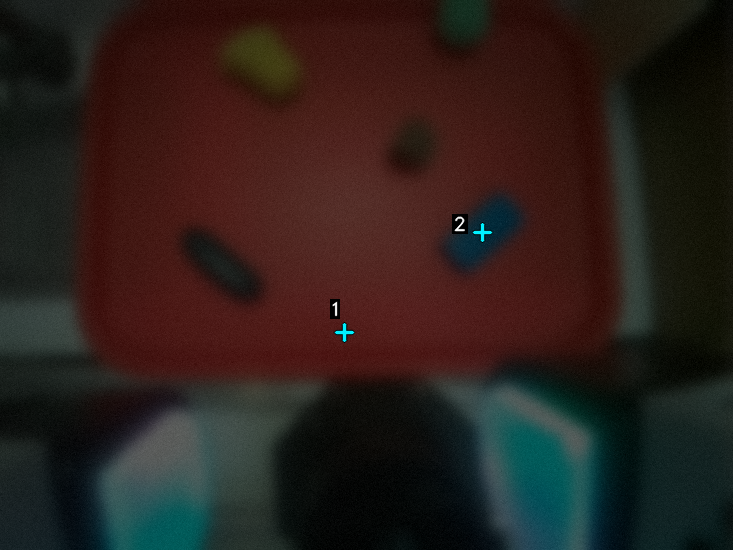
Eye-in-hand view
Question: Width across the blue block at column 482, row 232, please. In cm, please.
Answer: 3.0 centimeters.

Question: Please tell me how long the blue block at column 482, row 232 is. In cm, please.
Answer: 6.5 centimeters.

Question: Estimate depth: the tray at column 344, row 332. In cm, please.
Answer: 28.0 centimeters.

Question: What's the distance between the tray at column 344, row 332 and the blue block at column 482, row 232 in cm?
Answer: 12.5 centimeters.

